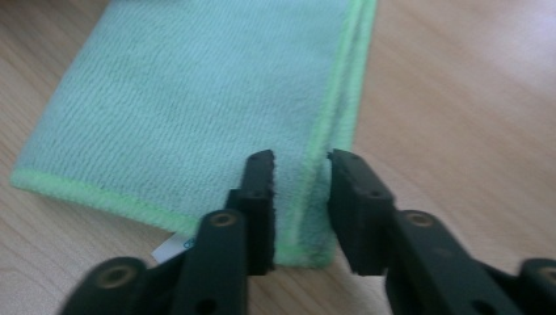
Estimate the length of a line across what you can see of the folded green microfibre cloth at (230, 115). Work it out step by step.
Real span: about 11.6 cm
Opposite edges: (58, 86), (351, 136)
Span in pixels = sqrt((351 - 58)^2 + (136 - 86)^2) = 297 px
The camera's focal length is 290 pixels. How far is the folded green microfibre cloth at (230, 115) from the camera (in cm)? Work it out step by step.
Distance = focal length * real span / span in pixels = 290 * 11.6 / 297 = 11.3 cm
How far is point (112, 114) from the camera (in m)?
0.101
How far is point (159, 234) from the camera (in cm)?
10.5
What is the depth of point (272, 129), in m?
0.107
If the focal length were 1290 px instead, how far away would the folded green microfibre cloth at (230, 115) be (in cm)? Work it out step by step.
Distance = focal length * real span / span in pixels = 1290 * 11.6 / 297 = 50.4 cm
